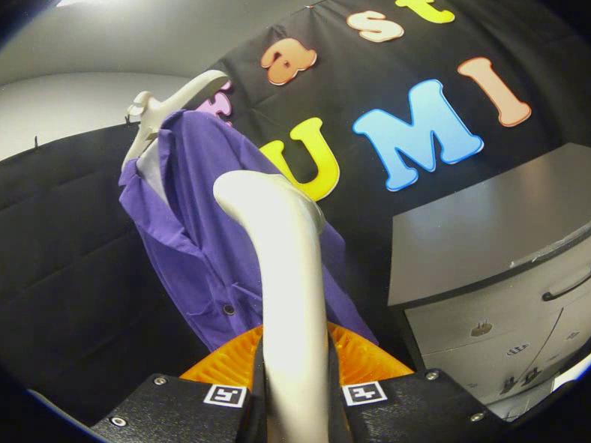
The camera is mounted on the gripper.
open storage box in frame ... no
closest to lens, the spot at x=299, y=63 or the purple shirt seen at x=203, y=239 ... the purple shirt seen at x=203, y=239
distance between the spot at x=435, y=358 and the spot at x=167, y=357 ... 0.986 m
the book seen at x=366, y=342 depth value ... not in frame
